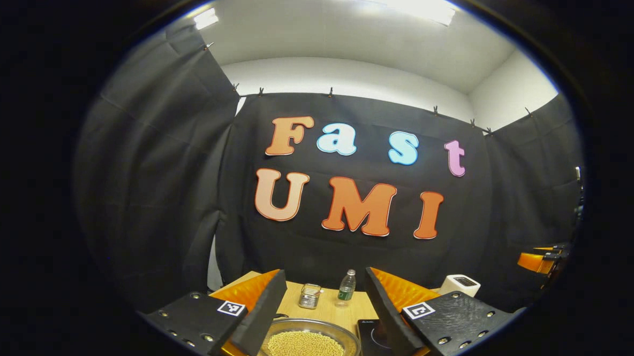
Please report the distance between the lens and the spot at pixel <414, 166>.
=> ~86.9 cm.
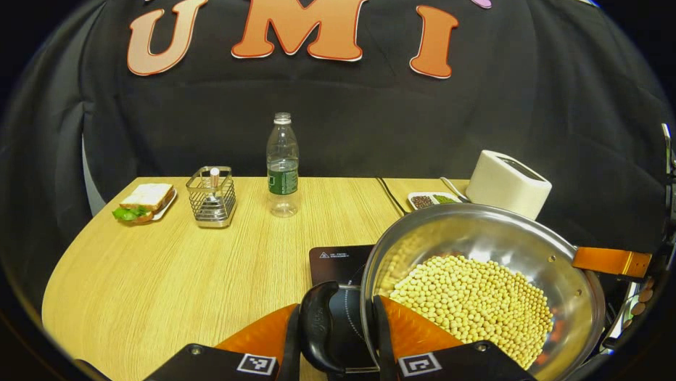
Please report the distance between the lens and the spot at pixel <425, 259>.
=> ~24.3 cm.
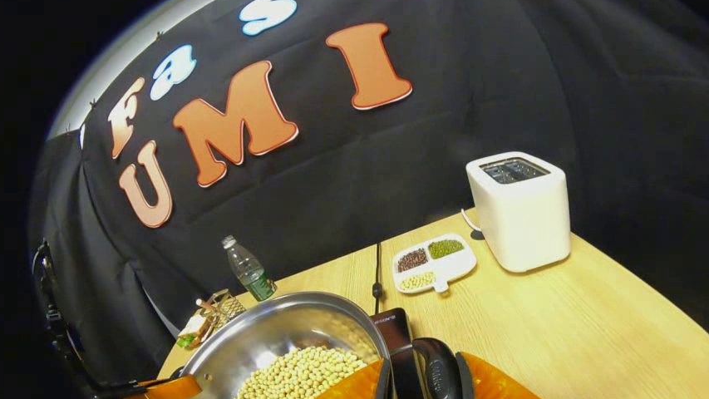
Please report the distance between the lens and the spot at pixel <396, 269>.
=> ~52.0 cm.
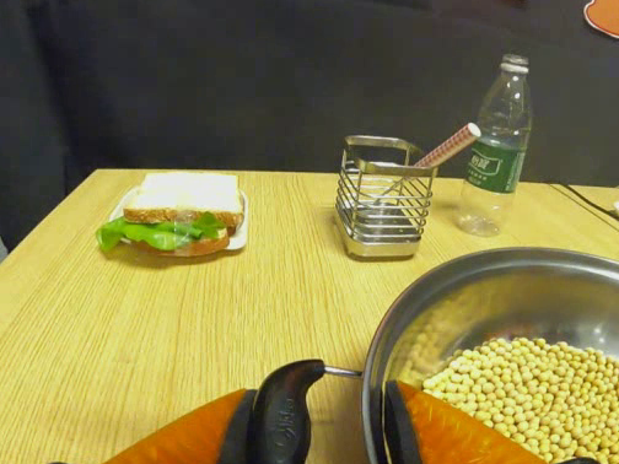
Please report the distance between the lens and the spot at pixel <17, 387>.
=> ~17.6 cm.
